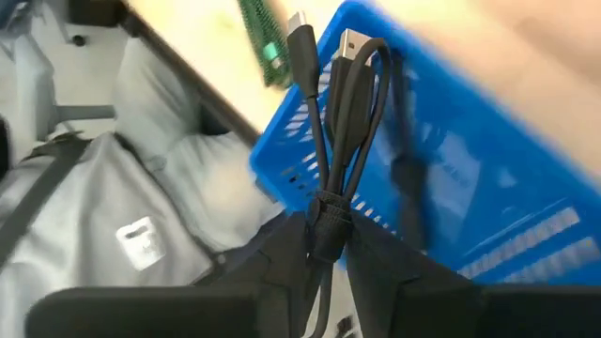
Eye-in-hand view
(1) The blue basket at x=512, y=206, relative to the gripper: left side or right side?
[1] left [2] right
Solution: 2
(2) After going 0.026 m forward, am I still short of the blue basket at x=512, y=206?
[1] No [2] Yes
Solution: 2
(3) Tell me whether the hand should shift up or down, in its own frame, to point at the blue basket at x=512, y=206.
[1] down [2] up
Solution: 1
